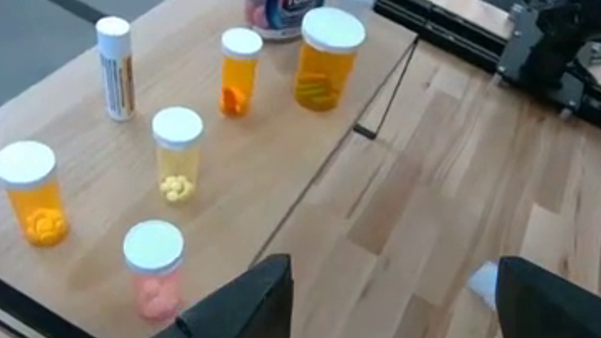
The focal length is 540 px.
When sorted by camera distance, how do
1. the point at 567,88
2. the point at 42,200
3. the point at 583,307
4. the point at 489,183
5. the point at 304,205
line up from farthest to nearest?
1. the point at 567,88
2. the point at 489,183
3. the point at 304,205
4. the point at 42,200
5. the point at 583,307

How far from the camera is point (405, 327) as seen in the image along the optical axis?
476mm

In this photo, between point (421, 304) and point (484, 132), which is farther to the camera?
point (484, 132)

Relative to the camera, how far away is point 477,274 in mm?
503

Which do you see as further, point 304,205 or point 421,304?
point 304,205

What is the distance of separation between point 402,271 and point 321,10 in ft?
0.856

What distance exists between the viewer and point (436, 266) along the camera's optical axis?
523 millimetres

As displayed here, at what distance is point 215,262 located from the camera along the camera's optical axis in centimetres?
32.2

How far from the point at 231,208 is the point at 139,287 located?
0.088m

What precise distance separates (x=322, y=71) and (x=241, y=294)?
32.3cm

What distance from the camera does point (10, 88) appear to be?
1.711 metres

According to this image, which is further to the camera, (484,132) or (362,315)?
(484,132)

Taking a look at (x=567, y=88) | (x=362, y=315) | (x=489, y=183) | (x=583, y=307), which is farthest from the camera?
(x=567, y=88)

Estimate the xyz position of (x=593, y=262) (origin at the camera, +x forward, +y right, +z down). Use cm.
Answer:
(55.9, 32.6, 10.5)

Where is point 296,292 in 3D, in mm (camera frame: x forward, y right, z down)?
(482, -3, 112)

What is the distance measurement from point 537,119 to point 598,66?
152mm

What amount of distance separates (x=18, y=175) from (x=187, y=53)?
19.4 cm

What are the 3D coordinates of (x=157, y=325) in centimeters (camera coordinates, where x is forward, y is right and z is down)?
(29.4, -7.6, 8.5)

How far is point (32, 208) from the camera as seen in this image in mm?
291

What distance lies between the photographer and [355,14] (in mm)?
467

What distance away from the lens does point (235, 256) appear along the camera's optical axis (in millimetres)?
327

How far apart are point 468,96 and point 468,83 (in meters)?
0.029

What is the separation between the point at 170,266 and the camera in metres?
0.255
